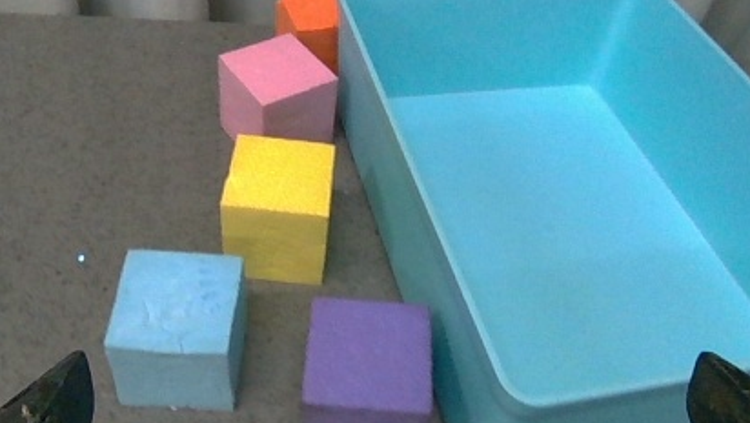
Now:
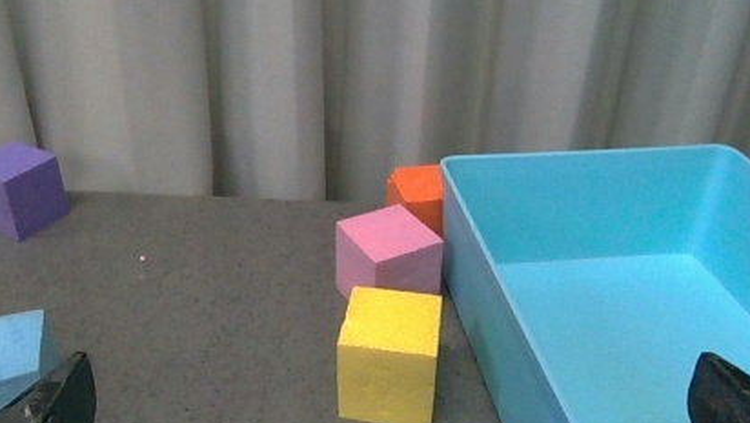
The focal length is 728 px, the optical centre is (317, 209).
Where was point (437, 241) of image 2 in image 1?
[331, 79]
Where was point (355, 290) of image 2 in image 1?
[240, 139]
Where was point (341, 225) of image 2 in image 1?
[224, 59]
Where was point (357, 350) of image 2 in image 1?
[243, 211]
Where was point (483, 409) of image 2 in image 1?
[376, 260]
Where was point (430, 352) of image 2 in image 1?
[322, 211]
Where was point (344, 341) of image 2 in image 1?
[229, 201]
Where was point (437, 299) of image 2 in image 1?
[330, 148]
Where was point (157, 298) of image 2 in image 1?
[17, 142]
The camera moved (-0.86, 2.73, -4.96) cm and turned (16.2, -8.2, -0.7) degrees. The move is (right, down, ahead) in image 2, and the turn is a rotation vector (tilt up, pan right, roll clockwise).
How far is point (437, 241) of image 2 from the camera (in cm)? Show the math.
In image 1: (331, 79)
Lens distortion: small
Without the rotation = (331, 79) rotated by (-16.2, 8.2, 0.7) degrees = (437, 287)
Parallax in y = 287 − 241 = 46 px
Pixels from centre = 287 − 209 = 78 px
Depth = (focal length × move down − pixels from centre × move ahead) ÷ parallax = (728 × 2.73 − 78 × (-4.96)) ÷ 46 = (1987.44 − (-386.88)) ÷ 46 = 2374.32 ÷ 46 = 51.6 cm
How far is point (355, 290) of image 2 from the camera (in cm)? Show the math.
In image 1: (240, 139)
Lens distortion: small
Without the rotation = (240, 139) rotated by (-16.2, 8.2, 0.7) degrees = (344, 347)
Parallax in y = 347 − 290 = 57 px
Pixels from centre = 347 − 209 = 138 px
Depth = (focal length × move down − pixels from centre × move ahead) ÷ parallax = (728 × 2.73 − 138 × (-4.96)) ÷ 57 = (1987.44 − (-684.48)) ÷ 57 = 2671.92 ÷ 57 = 46.9 cm
